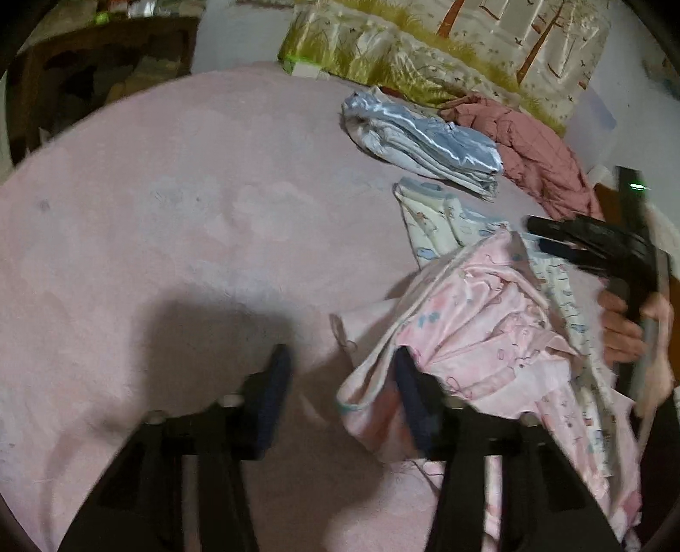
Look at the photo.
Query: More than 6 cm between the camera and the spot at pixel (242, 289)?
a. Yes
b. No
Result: a. Yes
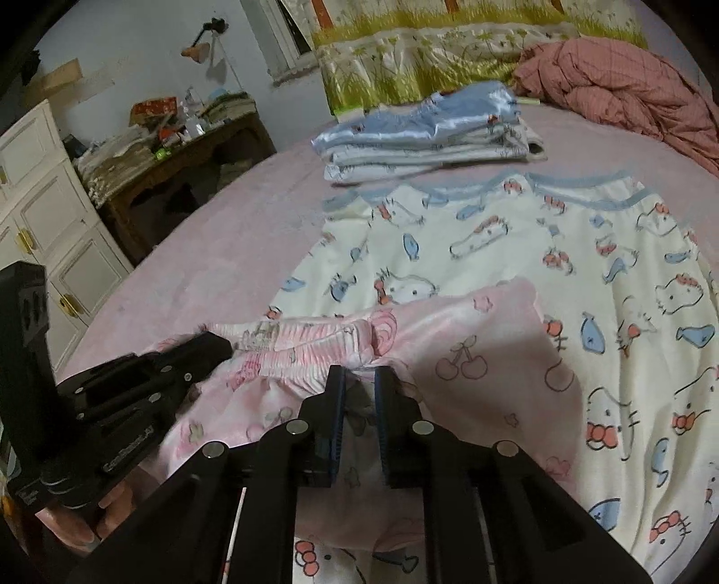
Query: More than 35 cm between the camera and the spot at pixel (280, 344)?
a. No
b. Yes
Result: a. No
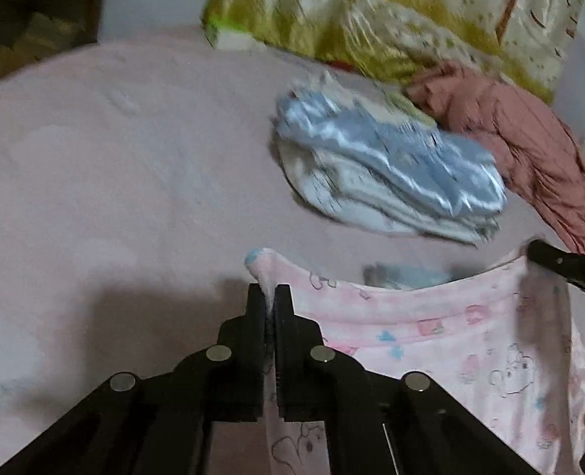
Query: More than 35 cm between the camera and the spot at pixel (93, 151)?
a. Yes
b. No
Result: b. No
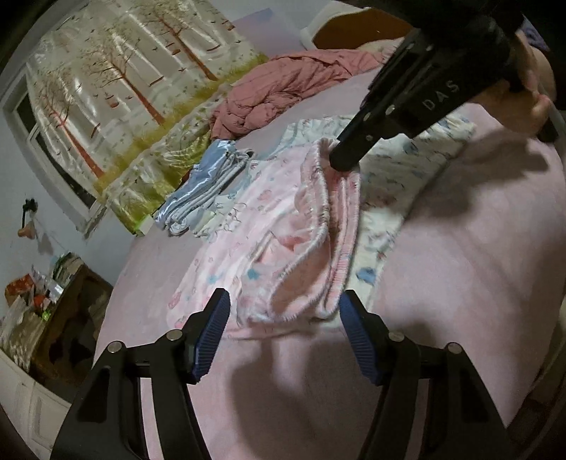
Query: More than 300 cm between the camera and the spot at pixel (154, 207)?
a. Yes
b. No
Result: b. No
